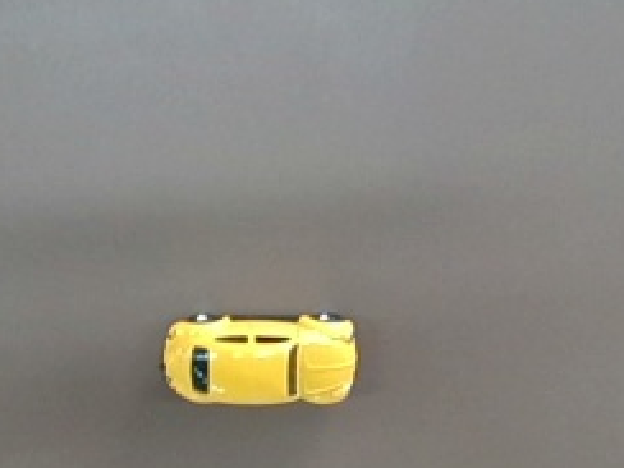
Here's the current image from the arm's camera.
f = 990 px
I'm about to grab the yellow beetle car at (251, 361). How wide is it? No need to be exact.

~2 inches

